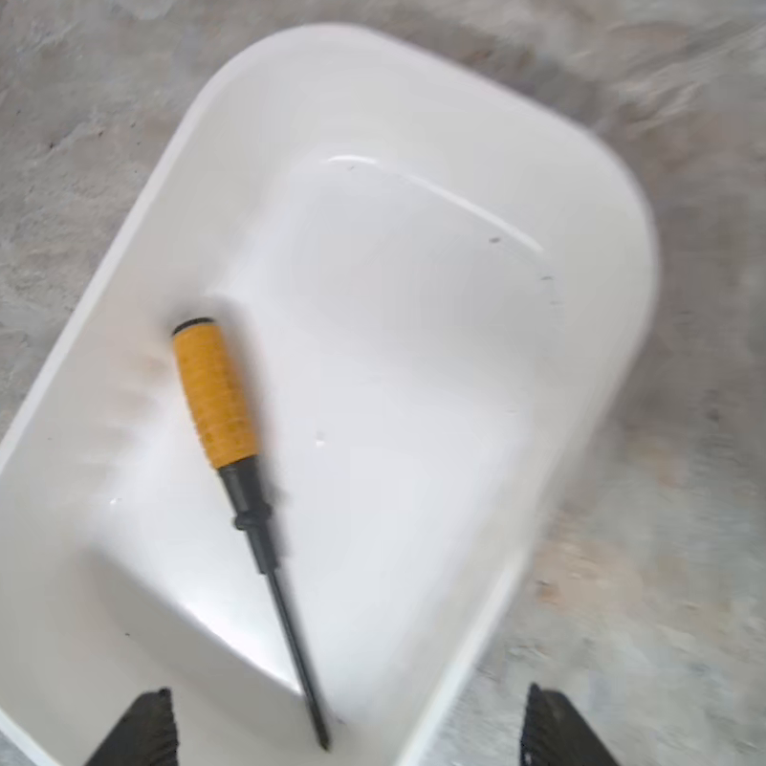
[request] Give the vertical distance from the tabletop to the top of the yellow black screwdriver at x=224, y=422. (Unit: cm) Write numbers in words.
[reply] Two centimetres
